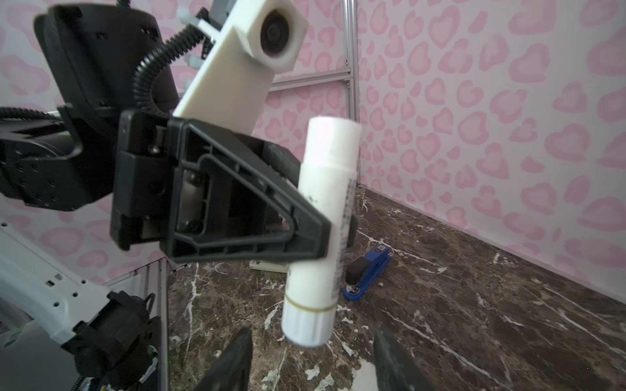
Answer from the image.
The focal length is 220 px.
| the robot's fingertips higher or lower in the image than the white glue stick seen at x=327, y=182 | lower |
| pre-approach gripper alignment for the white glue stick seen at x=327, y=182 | right 0.8 centimeters / up 5.3 centimeters |
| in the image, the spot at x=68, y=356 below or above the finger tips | below |
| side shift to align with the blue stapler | right 11.7 centimeters |
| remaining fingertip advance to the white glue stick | 1.8 centimeters |
